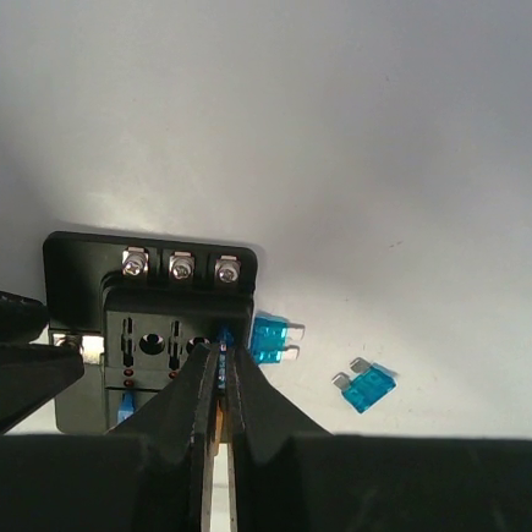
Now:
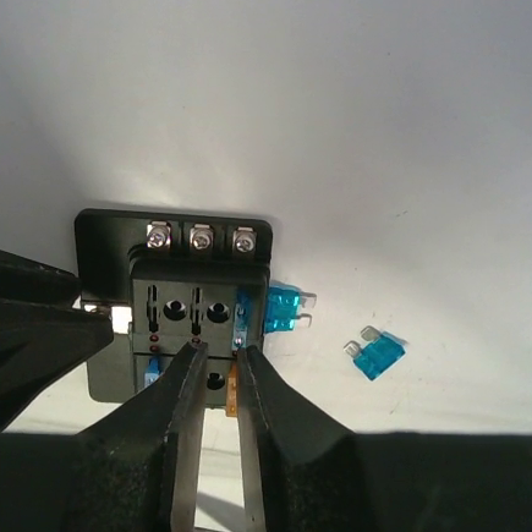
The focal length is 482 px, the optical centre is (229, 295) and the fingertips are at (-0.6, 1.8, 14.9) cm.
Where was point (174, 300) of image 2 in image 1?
[151, 332]
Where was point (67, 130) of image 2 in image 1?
[35, 146]
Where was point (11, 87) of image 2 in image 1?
out of view
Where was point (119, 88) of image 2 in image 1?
[93, 102]
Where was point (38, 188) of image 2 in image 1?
[2, 209]
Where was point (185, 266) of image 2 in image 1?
[163, 296]
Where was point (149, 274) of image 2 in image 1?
[125, 305]
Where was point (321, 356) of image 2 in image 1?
[308, 388]
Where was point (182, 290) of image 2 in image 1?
[160, 322]
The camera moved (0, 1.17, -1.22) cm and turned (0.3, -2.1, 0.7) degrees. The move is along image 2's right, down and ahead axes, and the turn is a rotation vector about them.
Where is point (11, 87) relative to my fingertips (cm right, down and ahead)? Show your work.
Match in image 1: out of view, so can't triangulate
Estimated depth ≈ 15.1 cm
Right of the camera = (x - centre x) · depth / focal length = (11 - 229) · 15.1 / 482 = -6.8 cm
Down from the camera = (y - centre y) · depth / focal length = (87 - 295) · 15.1 / 482 = -6.5 cm
Offset = (right, down, depth) - fingertips = (-6.8, -6.5, 15.1) - (-0.6, 1.8, 14.9) = (-6.2, -8.3, 0.2) cm
Between the fingers? no
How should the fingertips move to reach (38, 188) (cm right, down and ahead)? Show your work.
Match in image 1: (2, 209)
Lens distortion: small
Without the rotation = (2, 209) rotated by (-0.3, 2.1, -0.7) degrees = (22, 216)
Disparity in y = 216 - 188 = 28 px
Pixels from centre = 216 - 295 = -79 px
Depth = (focal length · move down - pixels from centre · move ahead) / disparity = (482 · 1.17 - (-79) · (-1.22)) / 28 = (563.94 - 96.38) / 28 = 467.56 / 28 = 16.7 cm
Right of the camera = (x - centre x) · depth / focal length = (38 - 229) · 16.7 / 482 = -6.6 cm
Down from the camera = (y - centre y) · depth / focal length = (188 - 295) · 16.7 / 482 = -3.7 cm
Offset = (right, down, depth) - fingertips = (-6.6, -3.7, 16.7) - (-0.6, 1.8, 14.9) = (-6.0, -5.5, 1.8) cm
Between the fingers? no
